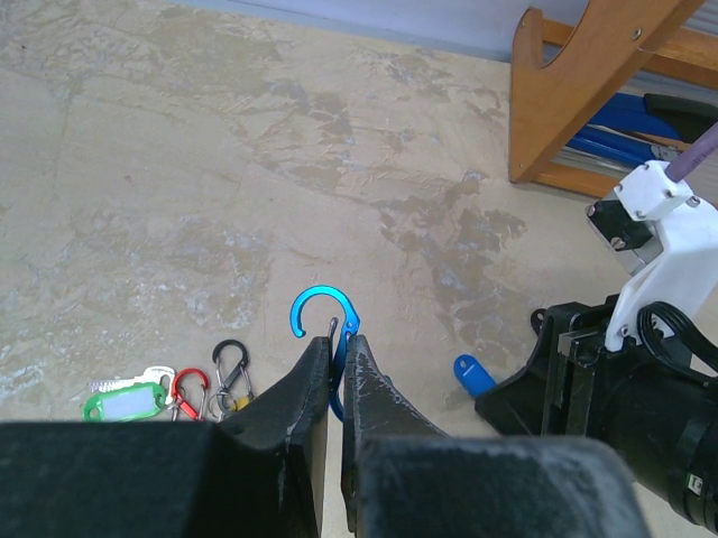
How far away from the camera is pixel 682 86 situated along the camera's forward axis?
1.494 ft

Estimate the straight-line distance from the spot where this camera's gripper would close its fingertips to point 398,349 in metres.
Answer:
0.17

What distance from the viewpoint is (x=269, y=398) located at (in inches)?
3.54

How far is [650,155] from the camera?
398 mm

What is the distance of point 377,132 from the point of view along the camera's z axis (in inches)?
14.95

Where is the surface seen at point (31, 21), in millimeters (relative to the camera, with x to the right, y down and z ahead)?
(-278, -210, 361)

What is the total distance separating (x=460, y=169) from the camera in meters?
0.38

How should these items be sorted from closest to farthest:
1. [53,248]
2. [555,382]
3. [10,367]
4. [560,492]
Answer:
[560,492]
[555,382]
[10,367]
[53,248]

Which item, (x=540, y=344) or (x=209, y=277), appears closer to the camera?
(x=540, y=344)

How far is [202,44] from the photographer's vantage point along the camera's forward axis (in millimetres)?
382

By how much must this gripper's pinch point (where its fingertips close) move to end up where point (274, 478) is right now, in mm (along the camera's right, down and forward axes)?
(-1, -3, -103)

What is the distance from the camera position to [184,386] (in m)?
0.28

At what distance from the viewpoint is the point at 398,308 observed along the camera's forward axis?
32.7 centimetres

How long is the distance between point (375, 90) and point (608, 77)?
199mm

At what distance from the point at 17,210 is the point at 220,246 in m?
0.14

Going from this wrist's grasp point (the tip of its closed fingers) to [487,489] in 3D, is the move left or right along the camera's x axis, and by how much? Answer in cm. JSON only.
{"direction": "right", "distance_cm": 1.7}

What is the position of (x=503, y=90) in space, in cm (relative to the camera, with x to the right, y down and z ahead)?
(13.5, -17.8, 42.2)

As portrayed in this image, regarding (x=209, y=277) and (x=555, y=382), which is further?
(x=209, y=277)

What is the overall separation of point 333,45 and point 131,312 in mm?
295

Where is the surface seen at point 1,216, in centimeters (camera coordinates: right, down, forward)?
(-25.4, -3.9, 30.2)

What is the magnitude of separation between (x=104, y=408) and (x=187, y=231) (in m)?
0.13

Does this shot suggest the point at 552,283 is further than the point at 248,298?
Yes

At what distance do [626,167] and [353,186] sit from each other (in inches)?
10.20

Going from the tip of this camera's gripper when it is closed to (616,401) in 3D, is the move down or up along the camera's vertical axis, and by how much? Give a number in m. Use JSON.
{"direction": "down", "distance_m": 0.034}

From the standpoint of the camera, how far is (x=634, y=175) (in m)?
0.19

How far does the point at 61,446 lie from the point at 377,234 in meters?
0.32

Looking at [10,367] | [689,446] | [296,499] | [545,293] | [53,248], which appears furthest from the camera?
[545,293]
